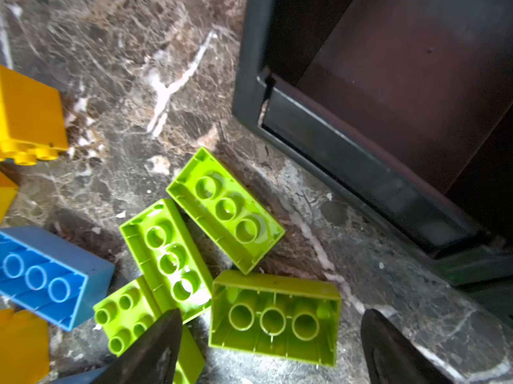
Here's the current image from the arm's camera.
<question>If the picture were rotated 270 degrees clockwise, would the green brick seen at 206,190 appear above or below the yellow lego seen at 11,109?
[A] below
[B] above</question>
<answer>[B] above</answer>
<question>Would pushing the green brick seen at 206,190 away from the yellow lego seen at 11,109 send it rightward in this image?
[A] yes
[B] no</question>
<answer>[A] yes</answer>
